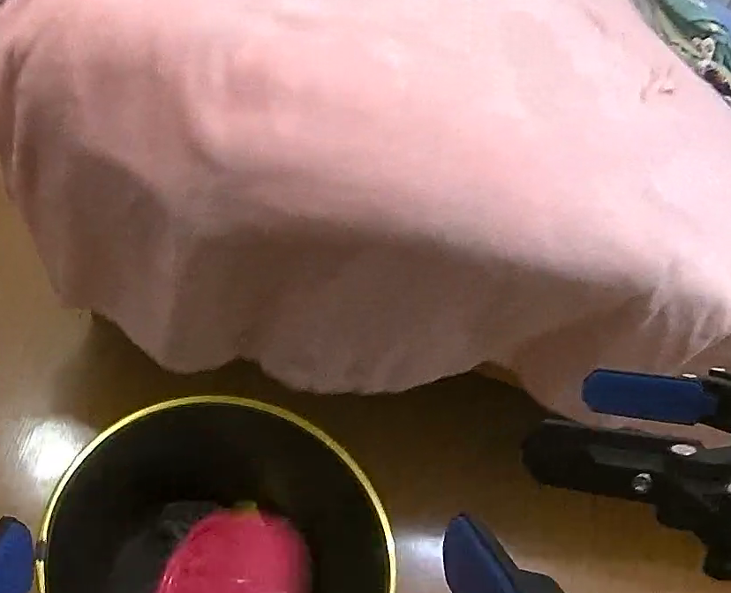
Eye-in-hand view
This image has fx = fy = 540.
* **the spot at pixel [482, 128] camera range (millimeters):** 357
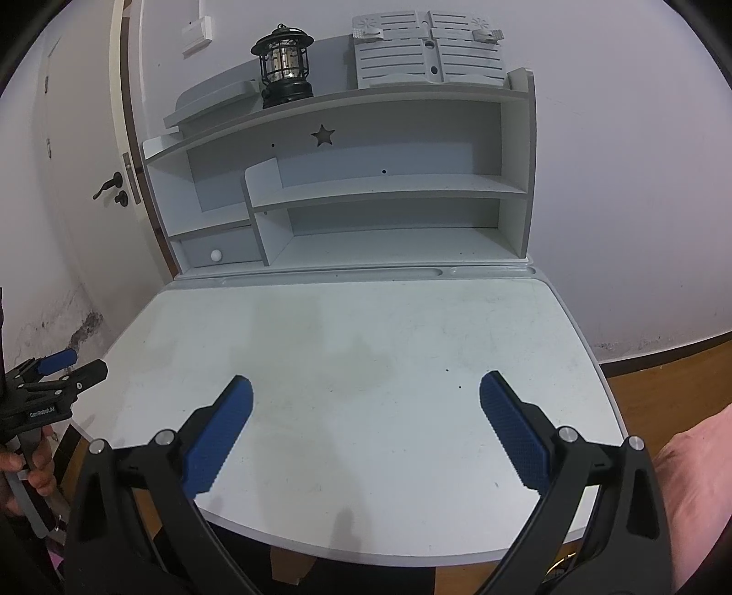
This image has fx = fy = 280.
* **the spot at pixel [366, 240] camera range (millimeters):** 570
